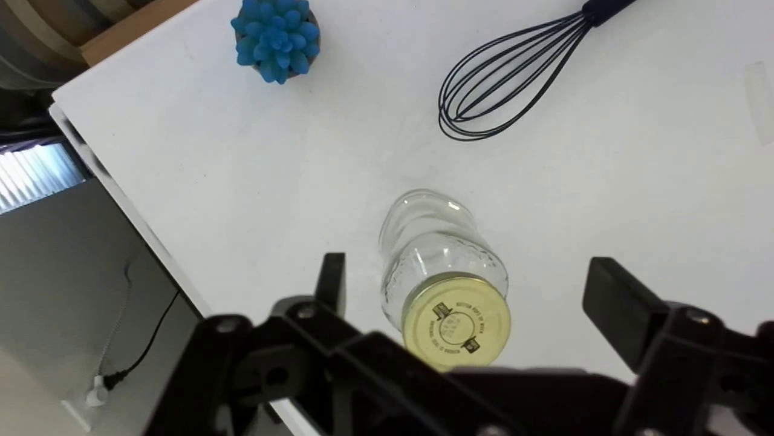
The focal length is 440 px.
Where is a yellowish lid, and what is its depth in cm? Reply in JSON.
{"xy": [455, 313], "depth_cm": 25.6}
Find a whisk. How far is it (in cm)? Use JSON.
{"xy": [471, 95], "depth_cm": 39.3}
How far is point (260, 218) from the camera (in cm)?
42.7
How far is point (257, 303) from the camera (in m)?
0.456
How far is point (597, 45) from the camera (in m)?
0.380
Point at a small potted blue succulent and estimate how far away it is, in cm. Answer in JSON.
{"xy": [275, 23], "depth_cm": 30.1}
